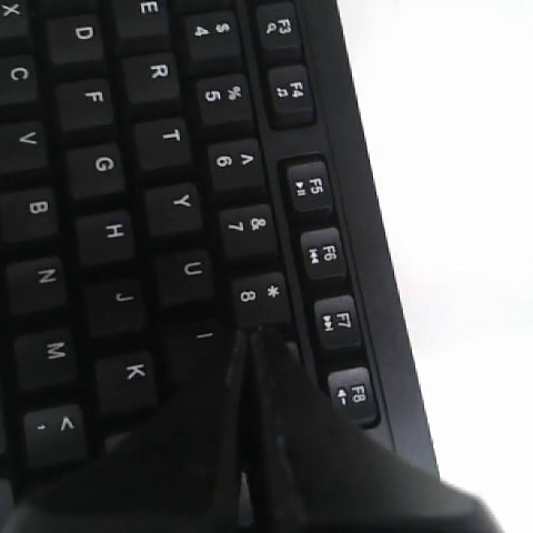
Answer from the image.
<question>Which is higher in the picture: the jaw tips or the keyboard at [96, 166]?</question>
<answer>The keyboard at [96, 166].</answer>
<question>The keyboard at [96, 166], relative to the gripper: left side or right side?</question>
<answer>Left.</answer>
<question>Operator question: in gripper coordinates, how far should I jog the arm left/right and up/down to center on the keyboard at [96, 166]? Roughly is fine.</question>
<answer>0.04 m to the left, 0.04 m up.</answer>
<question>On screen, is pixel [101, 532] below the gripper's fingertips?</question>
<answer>Yes.</answer>
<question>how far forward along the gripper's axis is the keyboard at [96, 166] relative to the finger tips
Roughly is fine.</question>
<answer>0.05 m.</answer>
